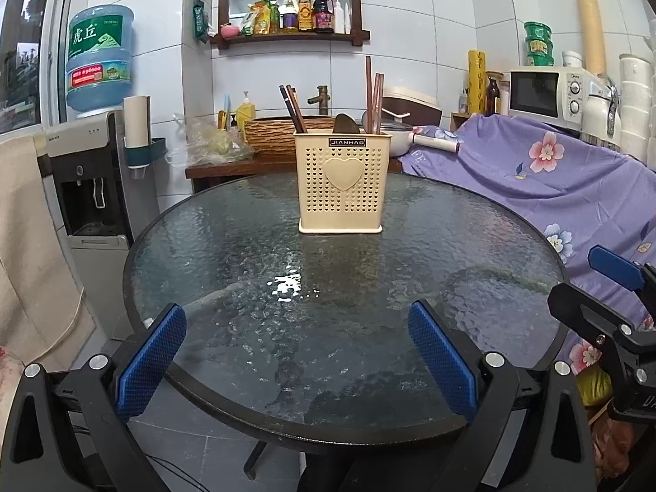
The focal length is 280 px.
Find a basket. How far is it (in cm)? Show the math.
Pixel: (342, 171)
Edge pixels: (298, 182), (385, 182)
Apparent span = 385 − 298 = 87 px
Physical span ≈ 12.9 cm
Distance from the camera = focal length × physical span ÷ apparent span = 280 × 12.9 ÷ 87 = 41.5 cm
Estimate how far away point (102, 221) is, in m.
0.81
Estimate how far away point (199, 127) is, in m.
0.96
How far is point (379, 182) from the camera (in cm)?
39.6
